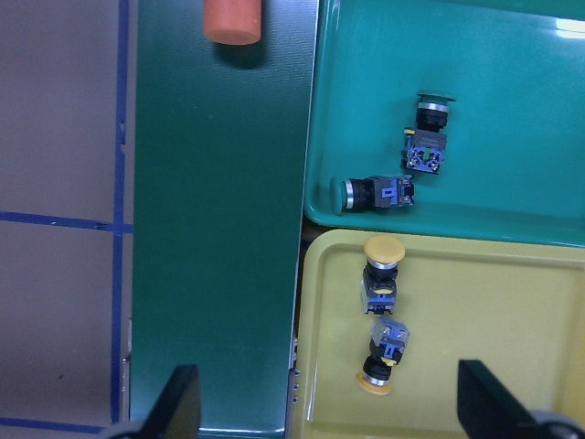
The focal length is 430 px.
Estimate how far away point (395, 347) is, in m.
0.433
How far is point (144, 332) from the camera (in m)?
0.391
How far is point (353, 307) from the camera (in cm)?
46.3
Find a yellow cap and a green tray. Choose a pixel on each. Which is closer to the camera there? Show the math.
Yellow cap: pixel (382, 249), depth ≈ 40.0 cm
Green tray: pixel (510, 182), depth ≈ 44.4 cm
Comparison: 40.0 < 44.4
Answer: yellow cap
